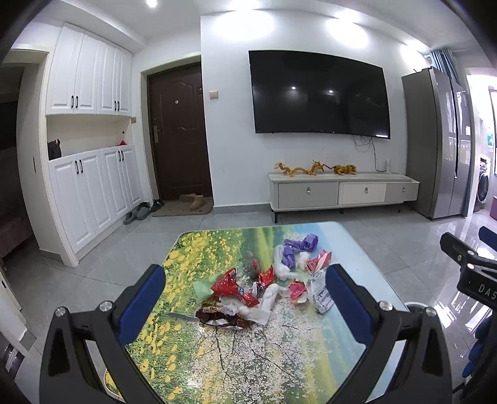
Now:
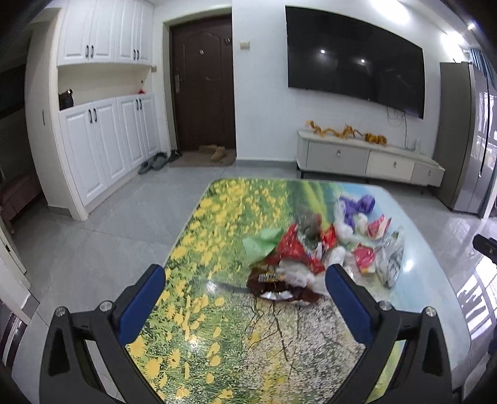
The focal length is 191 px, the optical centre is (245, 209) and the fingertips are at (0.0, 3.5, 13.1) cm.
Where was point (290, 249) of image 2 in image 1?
[224, 288]
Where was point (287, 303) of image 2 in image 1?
[226, 328]
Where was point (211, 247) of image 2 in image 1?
[174, 289]
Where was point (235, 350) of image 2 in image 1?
[186, 360]
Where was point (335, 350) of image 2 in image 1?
[263, 364]
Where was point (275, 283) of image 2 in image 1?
[215, 313]
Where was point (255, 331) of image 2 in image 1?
[201, 347]
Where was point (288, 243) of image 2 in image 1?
[223, 284]
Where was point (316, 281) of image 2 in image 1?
[250, 311]
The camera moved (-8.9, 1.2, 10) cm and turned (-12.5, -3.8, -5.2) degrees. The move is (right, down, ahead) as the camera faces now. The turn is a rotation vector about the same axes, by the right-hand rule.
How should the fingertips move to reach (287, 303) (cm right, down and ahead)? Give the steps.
Same point in image 1: (226, 328)
Lens distortion: too large to triangulate
Depth ~ 24.3 cm
Right of the camera ~ 5.9 cm
Down from the camera ~ 13.4 cm
From the fingertips = (right, down, depth) - fingertips = (5.9, 13.4, 24.3) - (0.0, 3.5, 13.1) = (5.9, 9.9, 11.2) cm
Would the fingertips close on that exact spot? no
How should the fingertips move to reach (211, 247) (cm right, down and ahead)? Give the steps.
Same point in image 1: (174, 289)
Lens distortion: too large to triangulate
Depth ~ 34.6 cm
Right of the camera ~ -6.4 cm
Down from the camera ~ 7.1 cm
From the fingertips = (right, down, depth) - fingertips = (-6.4, 7.1, 34.6) - (0.0, 3.5, 13.1) = (-6.4, 3.6, 21.5) cm
Would the fingertips close on that exact spot? no
